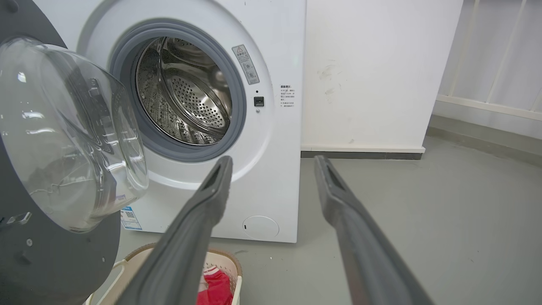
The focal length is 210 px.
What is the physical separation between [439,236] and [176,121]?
103.9 centimetres

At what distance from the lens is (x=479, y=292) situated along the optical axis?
527 millimetres

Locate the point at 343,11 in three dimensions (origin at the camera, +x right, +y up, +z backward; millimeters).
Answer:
(305, 571, -845)

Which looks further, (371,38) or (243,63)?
(371,38)

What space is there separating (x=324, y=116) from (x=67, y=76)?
0.973 metres

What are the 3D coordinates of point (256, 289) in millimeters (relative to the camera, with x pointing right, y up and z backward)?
(-35, -387, -577)

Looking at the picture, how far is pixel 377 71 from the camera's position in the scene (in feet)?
3.066

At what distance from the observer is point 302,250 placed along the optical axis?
2.224 ft

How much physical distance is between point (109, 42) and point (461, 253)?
1.136 metres

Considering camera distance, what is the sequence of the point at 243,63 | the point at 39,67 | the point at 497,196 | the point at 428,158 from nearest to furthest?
the point at 39,67
the point at 243,63
the point at 497,196
the point at 428,158

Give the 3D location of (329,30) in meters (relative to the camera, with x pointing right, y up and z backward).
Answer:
(0.259, 0.513, -0.882)

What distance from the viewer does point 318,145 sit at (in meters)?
1.141

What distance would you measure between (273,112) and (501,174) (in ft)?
4.092

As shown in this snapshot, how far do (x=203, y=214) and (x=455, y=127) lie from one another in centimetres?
179.7

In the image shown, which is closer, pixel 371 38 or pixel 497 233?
pixel 497 233

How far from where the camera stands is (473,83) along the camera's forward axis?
1296 mm

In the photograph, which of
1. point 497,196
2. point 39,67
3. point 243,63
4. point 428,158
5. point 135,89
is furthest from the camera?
point 428,158

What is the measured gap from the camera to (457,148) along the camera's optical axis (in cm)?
120.3

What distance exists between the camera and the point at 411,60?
898 millimetres

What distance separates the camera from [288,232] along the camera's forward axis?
0.647 meters

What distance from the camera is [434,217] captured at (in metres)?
0.767

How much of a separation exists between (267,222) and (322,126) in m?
0.636
